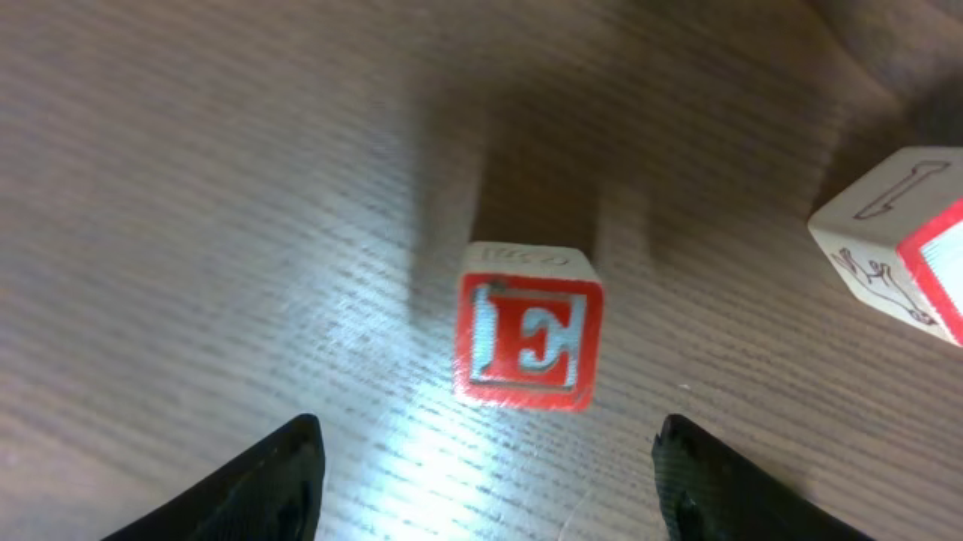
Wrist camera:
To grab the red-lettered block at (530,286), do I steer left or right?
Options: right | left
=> right
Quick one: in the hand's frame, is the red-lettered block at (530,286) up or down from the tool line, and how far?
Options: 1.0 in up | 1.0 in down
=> 1.0 in up
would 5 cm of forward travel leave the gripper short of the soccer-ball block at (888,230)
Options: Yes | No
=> No
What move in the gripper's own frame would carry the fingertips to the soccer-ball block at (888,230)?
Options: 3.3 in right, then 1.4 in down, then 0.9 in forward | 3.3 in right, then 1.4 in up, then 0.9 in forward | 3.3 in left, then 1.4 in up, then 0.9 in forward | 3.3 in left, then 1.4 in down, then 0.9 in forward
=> 3.3 in right, then 1.4 in up, then 0.9 in forward
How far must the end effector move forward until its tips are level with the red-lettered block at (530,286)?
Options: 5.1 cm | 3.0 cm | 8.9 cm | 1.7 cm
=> 1.7 cm
